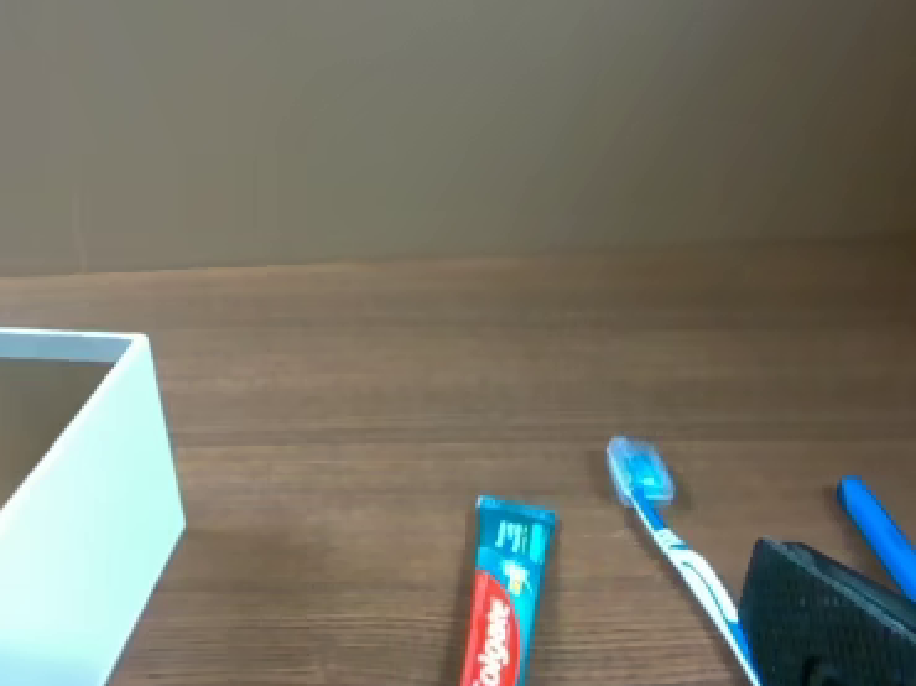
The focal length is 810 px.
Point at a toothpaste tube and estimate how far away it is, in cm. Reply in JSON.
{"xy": [516, 526], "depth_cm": 34.8}
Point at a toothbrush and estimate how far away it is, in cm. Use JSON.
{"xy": [642, 479], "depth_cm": 37.2}
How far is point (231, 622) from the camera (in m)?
0.320
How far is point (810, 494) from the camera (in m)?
0.372
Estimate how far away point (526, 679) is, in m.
0.292
